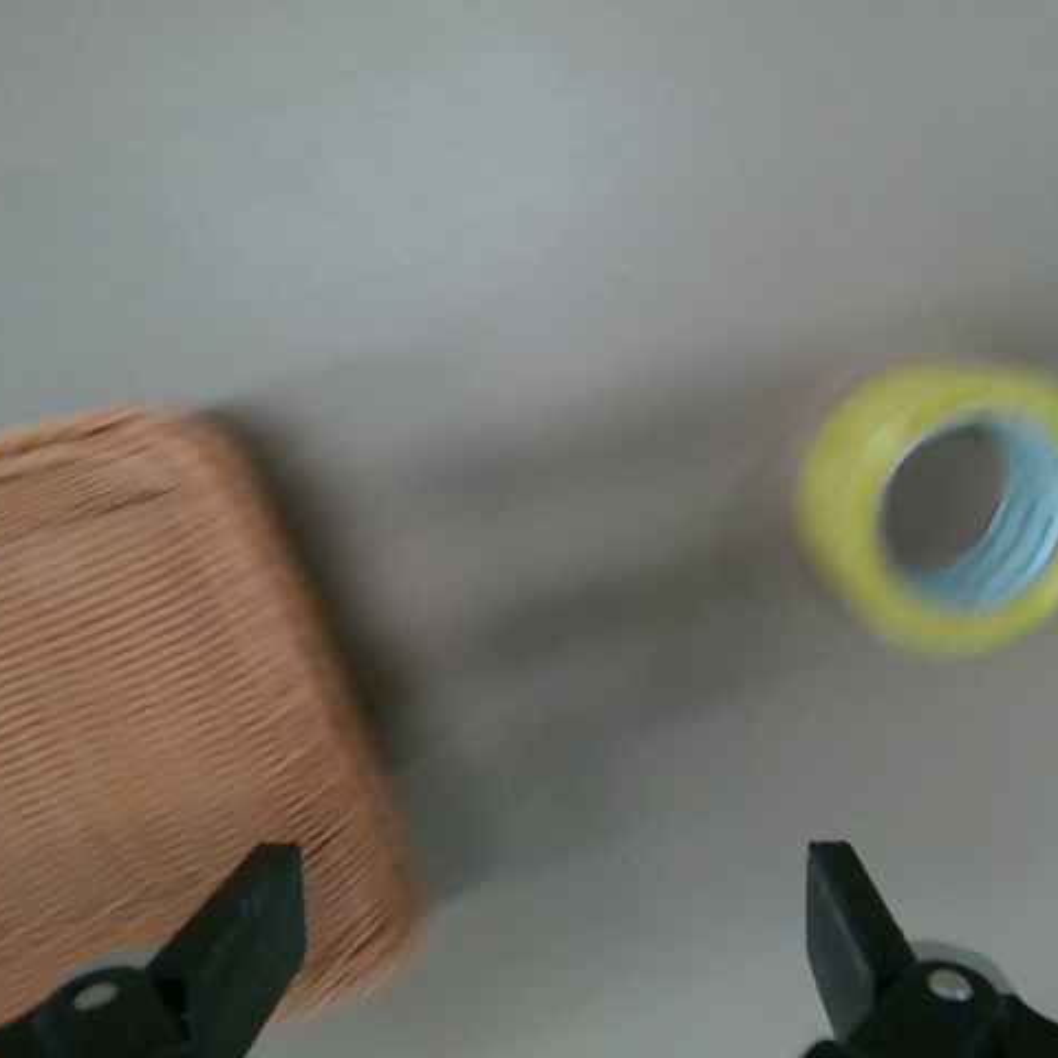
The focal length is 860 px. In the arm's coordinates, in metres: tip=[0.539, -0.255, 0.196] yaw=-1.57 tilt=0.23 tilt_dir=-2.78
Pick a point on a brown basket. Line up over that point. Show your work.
Brown basket: at (126, 706)
Where the gripper would land: (545, 543)
Offset right in the image ≈ -0.180 m
Offset up in the image ≈ -0.063 m
Image right, in the arm's axes = (cos(yaw), sin(yaw)) = (cos(-1.57), sin(-1.57)) = (0.001, -1.000)
Image up, in the arm's axes = (-sin(yaw), cos(yaw)) = (1.000, 0.001)
Move = offset right × image right + offset up × image up = -0.180 × (0.001, -1.000) + (-0.063) × (1.000, 0.001) = (-0.063, 0.180) m
Goal = tip + move = (0.539, -0.255) + (-0.063, 0.180) = (0.476, -0.075) m
Distance to move = √((-0.063)² + 0.180²) = 0.191 m
Lined up to begin with (within 0.02 m)? 0.191 ≥ 0.02, so no
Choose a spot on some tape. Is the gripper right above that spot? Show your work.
Tape: at (979, 600)
Where the gripper would land: (545, 543)
Offset right in the image ≈ 0.177 m
Offset up in the image ≈ -0.022 m
Image right, in the arm's axes = (cos(yaw), sin(yaw)) = (cos(-1.57), sin(-1.57)) = (0.001, -1.000)
Image up, in the arm's axes = (-sin(yaw), cos(yaw)) = (1.000, 0.001)
Move = offset right × image right + offset up × image up = 0.177 × (0.001, -1.000) + (-0.022) × (1.000, 0.001) = (-0.022, -0.177) m
Goal = tip + move = (0.539, -0.255) + (-0.022, -0.177) = (0.517, -0.432) m
Distance to move = √((-0.022)² + (-0.177)²) = 0.178 m
Lined up (within 0.02 m)? 0.178 ≥ 0.02, so no
